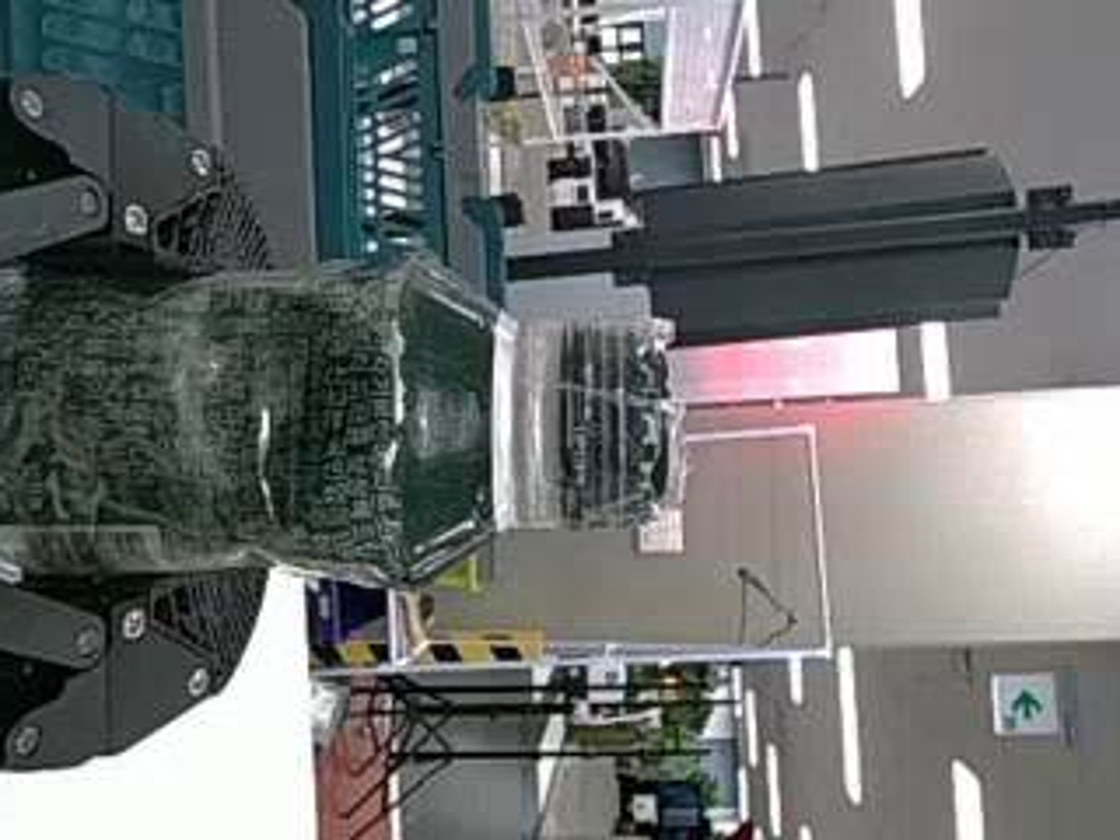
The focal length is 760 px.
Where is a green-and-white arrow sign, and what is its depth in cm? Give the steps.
Location: (1027, 708)
Opposite edges: (1027, 673), (1027, 736)
Apparent size = 736 − 673 = 63 px
Real size ≈ 23.6 cm
Distance from the camera = focal length × real size ÷ apparent size = 760 × 23.6 ÷ 63 = 284.7 cm
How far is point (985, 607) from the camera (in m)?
2.055
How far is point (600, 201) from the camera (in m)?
7.721
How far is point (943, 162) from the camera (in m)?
1.502
